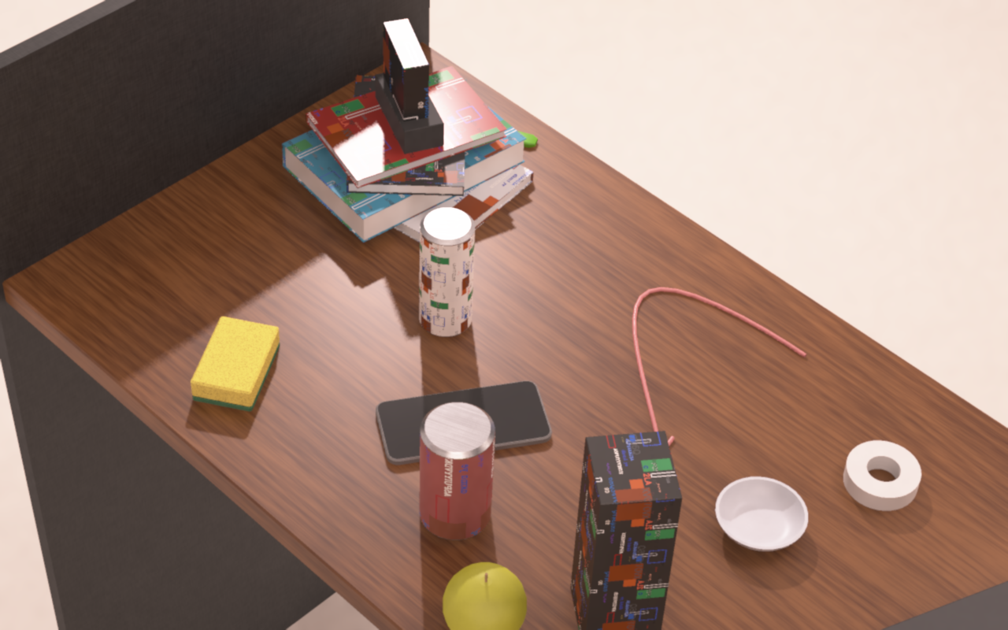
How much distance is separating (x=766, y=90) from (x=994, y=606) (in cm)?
210.7

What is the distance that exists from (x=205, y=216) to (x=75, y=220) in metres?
0.137

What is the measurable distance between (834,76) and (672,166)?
429 mm

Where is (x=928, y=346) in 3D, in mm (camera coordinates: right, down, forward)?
(709, 52, 3267)

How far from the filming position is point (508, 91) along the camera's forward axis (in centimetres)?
369.8

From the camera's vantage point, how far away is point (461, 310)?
1937 mm

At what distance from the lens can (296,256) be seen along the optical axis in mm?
2037

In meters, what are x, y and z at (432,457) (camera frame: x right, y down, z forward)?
(-0.062, 0.124, 1.707)

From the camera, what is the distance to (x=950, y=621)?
1724 millimetres

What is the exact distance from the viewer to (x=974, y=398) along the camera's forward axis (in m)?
3.188

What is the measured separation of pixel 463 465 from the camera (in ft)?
5.591

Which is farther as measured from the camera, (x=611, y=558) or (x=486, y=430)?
(x=486, y=430)

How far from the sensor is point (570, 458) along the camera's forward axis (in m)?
1.856

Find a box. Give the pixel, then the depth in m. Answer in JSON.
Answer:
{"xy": [624, 531], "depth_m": 1.583}

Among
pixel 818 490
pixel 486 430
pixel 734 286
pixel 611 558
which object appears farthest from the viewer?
pixel 734 286

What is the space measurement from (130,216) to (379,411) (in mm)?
389

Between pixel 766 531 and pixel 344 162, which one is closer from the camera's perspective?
pixel 766 531

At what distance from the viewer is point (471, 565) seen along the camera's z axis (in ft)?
5.548

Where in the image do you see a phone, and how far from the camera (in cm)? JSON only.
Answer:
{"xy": [499, 401], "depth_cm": 189.4}
